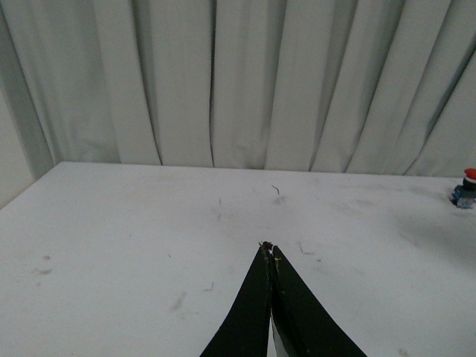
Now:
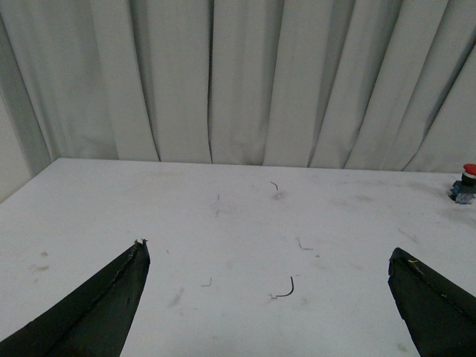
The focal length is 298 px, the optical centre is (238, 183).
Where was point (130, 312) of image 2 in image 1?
on the gripper
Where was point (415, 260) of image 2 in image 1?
on the gripper
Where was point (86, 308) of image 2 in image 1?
on the gripper
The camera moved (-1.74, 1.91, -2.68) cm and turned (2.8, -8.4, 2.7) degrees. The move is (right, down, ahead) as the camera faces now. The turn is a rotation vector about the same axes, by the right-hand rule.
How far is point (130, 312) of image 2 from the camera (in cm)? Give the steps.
Match in image 1: it moves with the camera, so can't triangulate
Estimated depth: about 8.8 cm
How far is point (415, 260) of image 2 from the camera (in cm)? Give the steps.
Match in image 1: it moves with the camera, so can't triangulate
Estimated depth: about 9.0 cm
